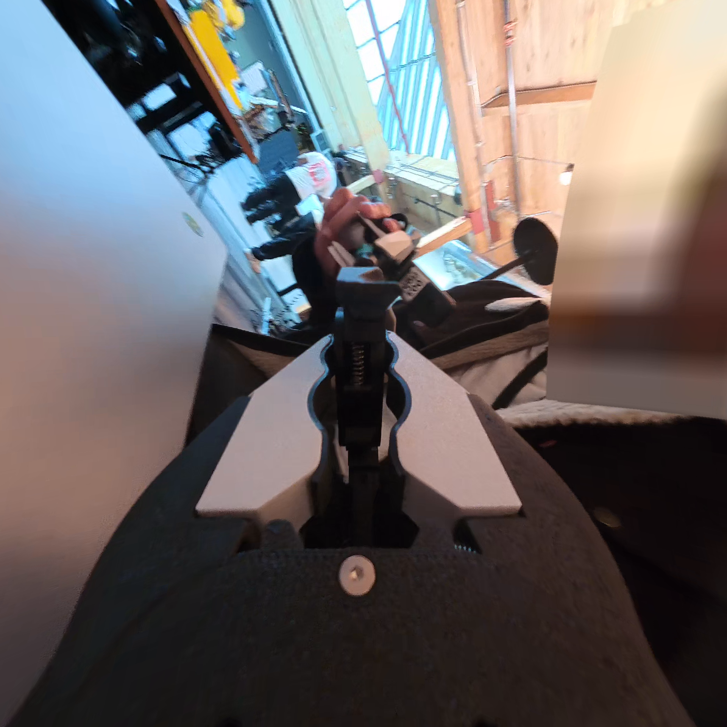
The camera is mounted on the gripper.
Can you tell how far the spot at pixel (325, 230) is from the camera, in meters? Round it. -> About 0.34 meters
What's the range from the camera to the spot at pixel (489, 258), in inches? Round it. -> About 169 inches
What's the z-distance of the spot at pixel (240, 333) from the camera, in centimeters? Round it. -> About 40 centimeters
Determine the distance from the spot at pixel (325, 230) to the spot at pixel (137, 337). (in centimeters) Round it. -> About 21 centimeters
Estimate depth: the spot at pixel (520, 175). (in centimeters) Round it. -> About 385 centimeters
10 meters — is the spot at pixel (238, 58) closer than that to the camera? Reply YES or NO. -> YES
